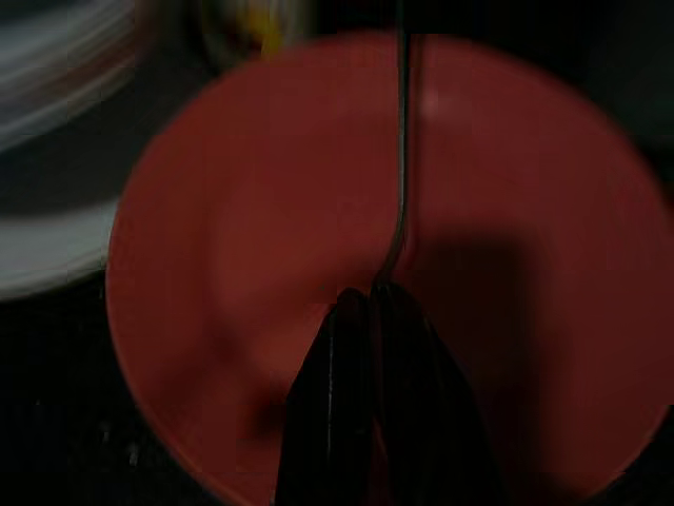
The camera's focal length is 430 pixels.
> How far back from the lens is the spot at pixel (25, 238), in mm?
213 mm
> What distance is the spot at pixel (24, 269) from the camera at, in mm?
201 mm
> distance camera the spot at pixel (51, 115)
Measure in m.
0.156 m
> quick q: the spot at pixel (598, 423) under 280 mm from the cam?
yes
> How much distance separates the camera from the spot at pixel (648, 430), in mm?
122 mm
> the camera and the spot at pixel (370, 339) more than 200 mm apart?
no
